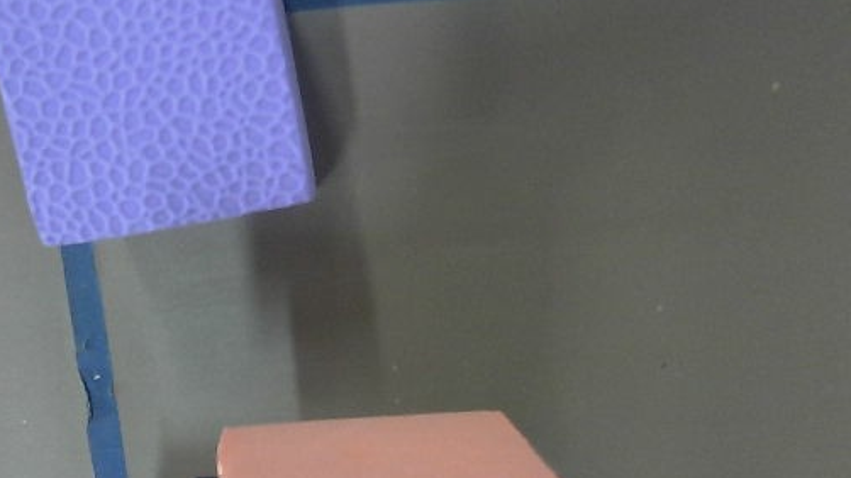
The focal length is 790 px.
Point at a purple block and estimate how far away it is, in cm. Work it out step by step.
Pixel: (136, 38)
Edge pixels: (6, 110), (289, 48)
Apparent size = sqrt((289 - 6)^2 + (110 - 48)^2) = 290 px
Physical size: about 6.0 cm
Distance from the camera = focal length * physical size / apparent size = 790 * 6.0 / 290 = 16.3 cm
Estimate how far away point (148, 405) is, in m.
0.245
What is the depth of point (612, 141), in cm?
22.3
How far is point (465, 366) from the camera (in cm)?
23.9
